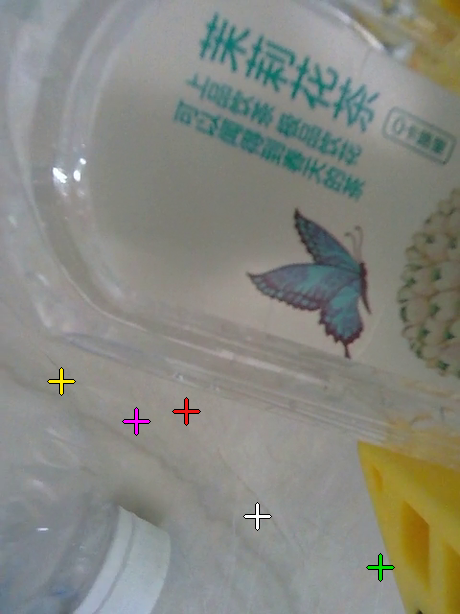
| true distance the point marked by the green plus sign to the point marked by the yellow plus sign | 13.9 cm. |
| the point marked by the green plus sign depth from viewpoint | 14.2 cm. |
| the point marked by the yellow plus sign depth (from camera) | 13.5 cm. |
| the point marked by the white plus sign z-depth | 14.0 cm. |
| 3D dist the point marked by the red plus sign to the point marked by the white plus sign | 4.8 cm. |
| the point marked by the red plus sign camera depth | 13.7 cm. |
